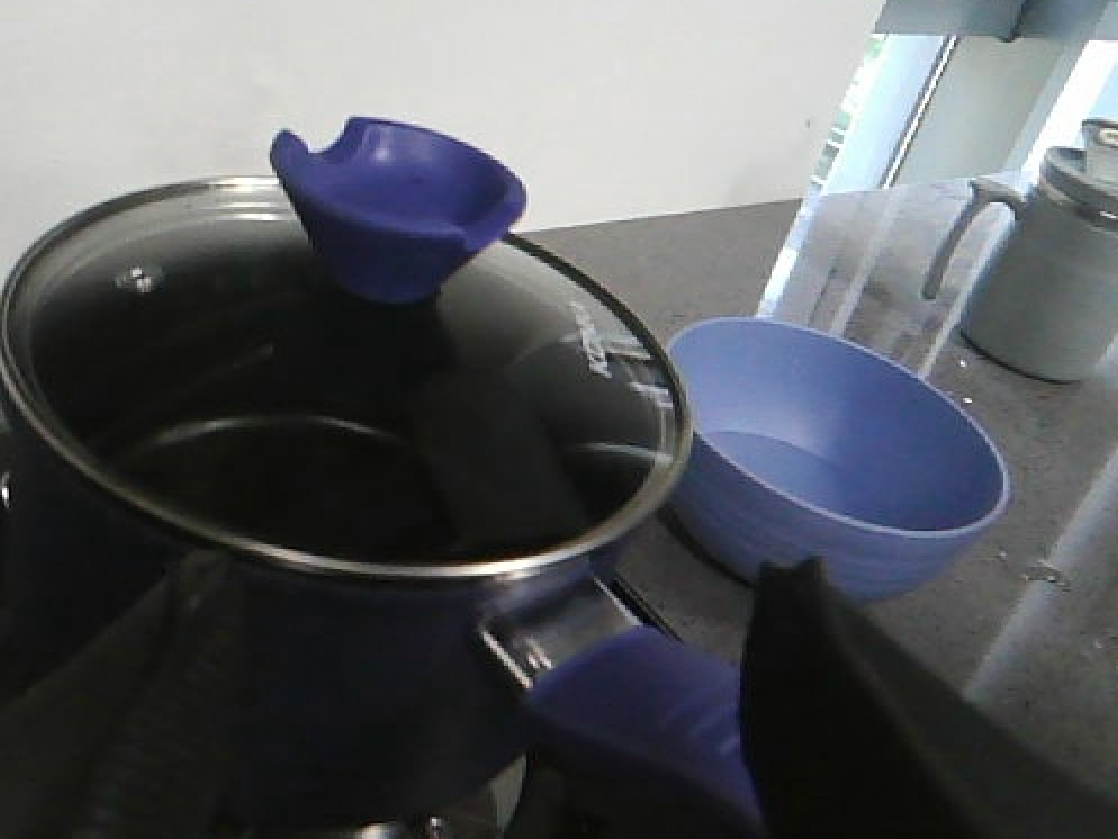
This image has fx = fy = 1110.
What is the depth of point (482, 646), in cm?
22.7
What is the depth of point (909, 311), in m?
0.742
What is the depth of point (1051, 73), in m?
1.628
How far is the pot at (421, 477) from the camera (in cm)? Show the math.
Real size ≈ 14.2 cm
Edges: (12, 500), (656, 506)
Size in pixels = √((656 − 12)² + (506 − 500)²) = 644 px
Depth = focal length × real size / size in pixels = 1110 × 14.2 / 644 = 24.5 cm
